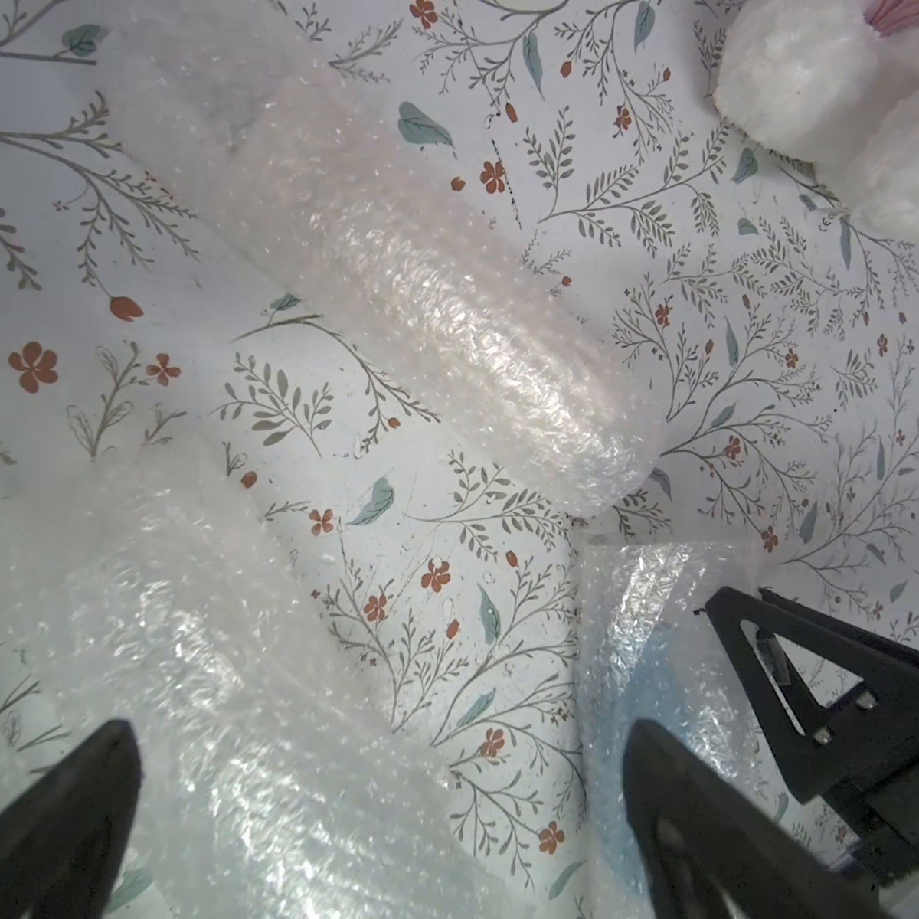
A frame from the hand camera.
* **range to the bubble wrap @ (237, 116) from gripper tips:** 0.18 m
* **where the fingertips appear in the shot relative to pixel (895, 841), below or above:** above
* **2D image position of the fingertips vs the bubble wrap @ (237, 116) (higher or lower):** lower
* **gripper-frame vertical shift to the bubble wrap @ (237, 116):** up 0.11 m
